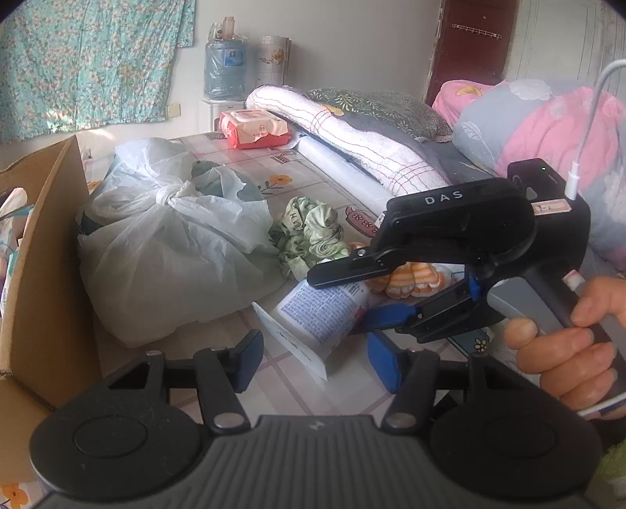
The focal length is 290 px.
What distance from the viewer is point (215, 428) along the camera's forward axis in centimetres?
5.9

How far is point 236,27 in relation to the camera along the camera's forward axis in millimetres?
1369

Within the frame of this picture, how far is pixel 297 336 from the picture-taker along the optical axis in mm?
176

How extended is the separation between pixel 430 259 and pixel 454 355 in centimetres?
12.9

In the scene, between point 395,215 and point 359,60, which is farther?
point 359,60

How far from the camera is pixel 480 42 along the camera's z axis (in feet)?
5.79

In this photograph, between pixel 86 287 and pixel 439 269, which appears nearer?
pixel 86 287

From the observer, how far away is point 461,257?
6.25 inches

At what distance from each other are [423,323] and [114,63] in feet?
6.65

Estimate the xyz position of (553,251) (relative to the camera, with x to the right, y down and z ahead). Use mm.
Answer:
(146, -9, 135)

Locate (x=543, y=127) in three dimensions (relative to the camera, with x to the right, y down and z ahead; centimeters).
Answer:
(44.1, -26.9, 38.8)

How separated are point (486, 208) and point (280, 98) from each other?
0.61 metres

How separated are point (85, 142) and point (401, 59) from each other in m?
2.70

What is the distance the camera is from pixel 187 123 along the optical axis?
5.552 feet

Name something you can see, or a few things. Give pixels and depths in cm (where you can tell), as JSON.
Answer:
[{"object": "knotted plastic bag", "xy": [164, 251], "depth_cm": 19.6}, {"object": "white cup", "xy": [317, 317], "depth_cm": 18.2}, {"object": "green cloth", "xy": [309, 235], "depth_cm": 26.1}, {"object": "cardboard box", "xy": [47, 251]}]

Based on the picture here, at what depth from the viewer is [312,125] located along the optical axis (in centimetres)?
52.6

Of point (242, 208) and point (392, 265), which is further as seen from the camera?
point (242, 208)

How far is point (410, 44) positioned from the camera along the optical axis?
208.6cm
